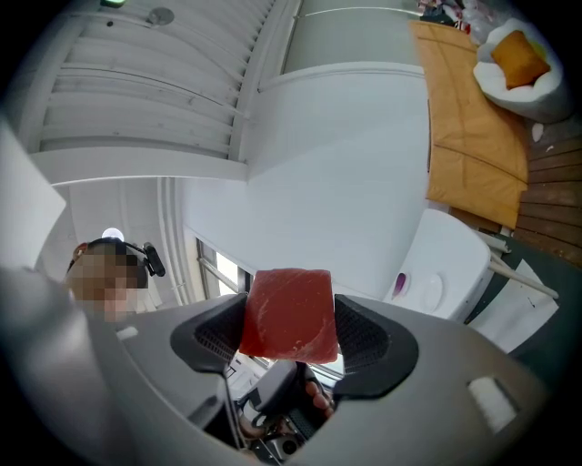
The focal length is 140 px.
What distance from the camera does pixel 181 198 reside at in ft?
8.656

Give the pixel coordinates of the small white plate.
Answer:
(430, 290)

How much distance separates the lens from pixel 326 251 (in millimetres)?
1156

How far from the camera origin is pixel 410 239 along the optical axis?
2.643 ft

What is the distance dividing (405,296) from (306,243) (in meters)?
0.858

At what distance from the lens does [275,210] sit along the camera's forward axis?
1364 millimetres

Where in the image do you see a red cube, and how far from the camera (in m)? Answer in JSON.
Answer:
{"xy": [288, 319], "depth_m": 0.077}

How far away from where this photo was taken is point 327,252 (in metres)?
1.153

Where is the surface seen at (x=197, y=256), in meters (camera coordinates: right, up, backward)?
(-2.329, -0.718, -3.056)

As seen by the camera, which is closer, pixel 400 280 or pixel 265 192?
pixel 400 280

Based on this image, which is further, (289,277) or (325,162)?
(325,162)

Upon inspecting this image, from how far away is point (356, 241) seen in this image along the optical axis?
102.0cm

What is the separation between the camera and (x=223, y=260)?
261.0cm

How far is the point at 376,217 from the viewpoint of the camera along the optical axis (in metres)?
0.919

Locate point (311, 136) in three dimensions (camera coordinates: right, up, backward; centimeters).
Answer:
(18.6, 80.0, -106.3)

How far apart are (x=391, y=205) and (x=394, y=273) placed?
52.4 cm

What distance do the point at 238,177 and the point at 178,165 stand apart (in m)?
0.632

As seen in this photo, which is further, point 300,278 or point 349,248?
point 349,248

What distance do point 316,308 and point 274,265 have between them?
57.34 inches
